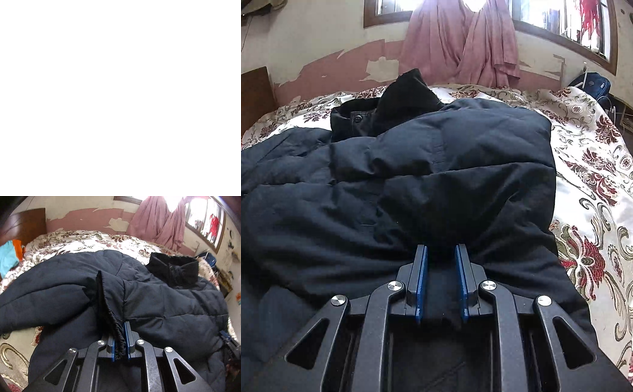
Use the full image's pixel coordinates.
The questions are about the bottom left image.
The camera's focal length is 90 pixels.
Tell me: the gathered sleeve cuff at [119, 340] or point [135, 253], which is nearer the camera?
the gathered sleeve cuff at [119, 340]
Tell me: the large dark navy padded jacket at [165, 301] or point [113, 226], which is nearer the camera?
the large dark navy padded jacket at [165, 301]
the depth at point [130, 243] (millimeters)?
~625 millimeters
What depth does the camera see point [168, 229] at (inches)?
~27.2 inches
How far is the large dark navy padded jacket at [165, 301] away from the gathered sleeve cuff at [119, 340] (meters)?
~0.111 meters
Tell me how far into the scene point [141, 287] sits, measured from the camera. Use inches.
~5.7 inches
